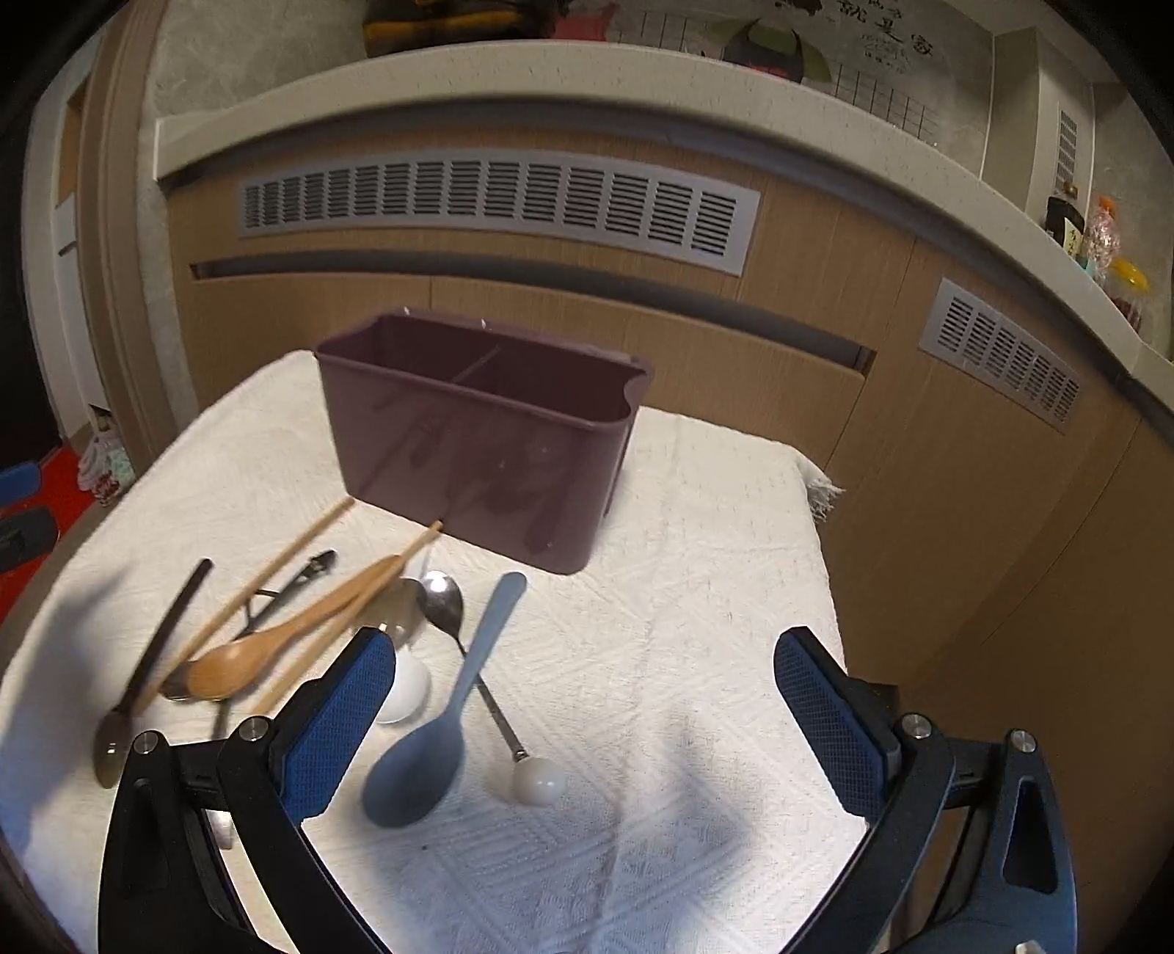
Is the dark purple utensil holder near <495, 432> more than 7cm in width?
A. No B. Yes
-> B.
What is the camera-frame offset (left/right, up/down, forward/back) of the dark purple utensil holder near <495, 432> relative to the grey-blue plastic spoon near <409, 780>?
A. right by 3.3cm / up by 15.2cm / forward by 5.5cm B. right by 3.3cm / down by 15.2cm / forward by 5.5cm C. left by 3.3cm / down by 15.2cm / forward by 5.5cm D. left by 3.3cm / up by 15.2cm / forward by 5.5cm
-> A.
